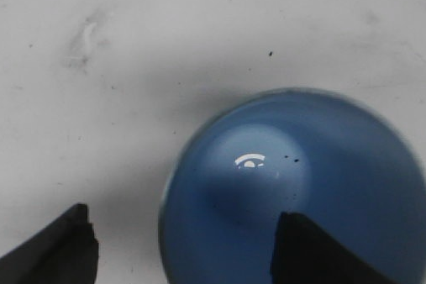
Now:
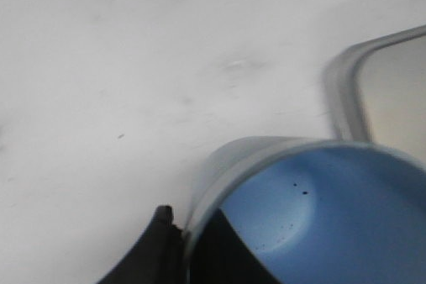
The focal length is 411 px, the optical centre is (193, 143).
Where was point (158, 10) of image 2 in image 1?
out of view
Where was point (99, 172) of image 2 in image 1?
[232, 99]
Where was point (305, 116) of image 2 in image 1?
out of view
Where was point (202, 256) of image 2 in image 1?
on the gripper
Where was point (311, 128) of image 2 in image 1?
out of view
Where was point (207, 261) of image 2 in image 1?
on the gripper
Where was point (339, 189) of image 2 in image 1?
out of view
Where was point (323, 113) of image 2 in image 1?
out of view
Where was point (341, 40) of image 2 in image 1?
out of view
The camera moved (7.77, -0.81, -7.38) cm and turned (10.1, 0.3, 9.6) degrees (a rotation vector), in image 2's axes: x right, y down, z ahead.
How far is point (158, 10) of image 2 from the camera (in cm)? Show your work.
Match in image 1: out of view, so can't triangulate
Estimated depth ≈ 28.2 cm
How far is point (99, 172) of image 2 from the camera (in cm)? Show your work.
Match in image 1: (232, 99)
Lens distortion: small
With the camera's turn undone = (232, 99) rotated by (-10.1, -0.3, -9.6) degrees = (228, 166)
Parallax in x = 228 - 99 = 129 px
Pixels from centre = 228 - 193 = 35 px
Depth = (focal length * move right - pixels from centre * move ahead) / parallax = (411 * 7.77 - 35 * (-7.38)) / 129 = (3193.47 - (-258.3)) / 129 = 3451.77 / 129 = 26.8 cm
